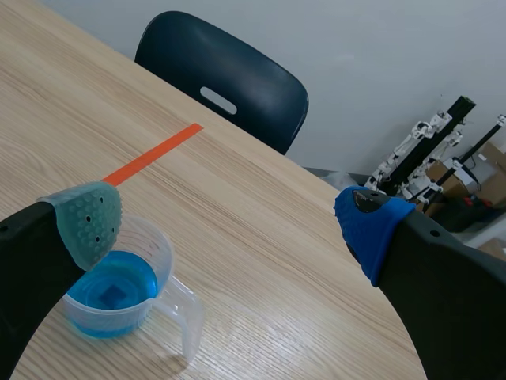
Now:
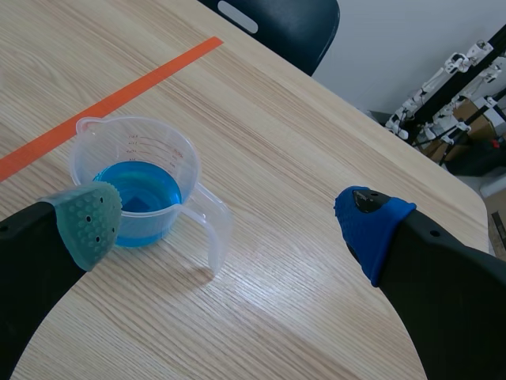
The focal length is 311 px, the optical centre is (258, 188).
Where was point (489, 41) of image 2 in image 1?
[448, 111]
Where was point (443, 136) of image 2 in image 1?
[419, 196]
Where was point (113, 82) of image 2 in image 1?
[99, 171]
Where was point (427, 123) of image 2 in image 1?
[403, 184]
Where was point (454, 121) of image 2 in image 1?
[427, 181]
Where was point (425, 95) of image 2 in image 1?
[398, 158]
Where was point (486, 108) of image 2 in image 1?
[454, 169]
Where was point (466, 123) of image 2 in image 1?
[438, 183]
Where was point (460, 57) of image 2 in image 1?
[424, 125]
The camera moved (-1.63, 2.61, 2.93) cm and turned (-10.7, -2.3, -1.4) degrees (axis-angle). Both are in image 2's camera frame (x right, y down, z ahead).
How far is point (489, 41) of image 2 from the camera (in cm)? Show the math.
In image 1: (448, 111)
Lens distortion: too large to triangulate
Estimated depth ~ 136.5 cm
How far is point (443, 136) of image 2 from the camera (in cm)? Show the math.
In image 1: (419, 196)
Lens distortion: small
Corrected for the turn = (419, 196) rotated by (10.7, 2.3, 1.4) degrees = (438, 141)
Parallax in x = 438 - 443 = -5 px, too small to triangulate
Estimated depth ~ 148.4 cm
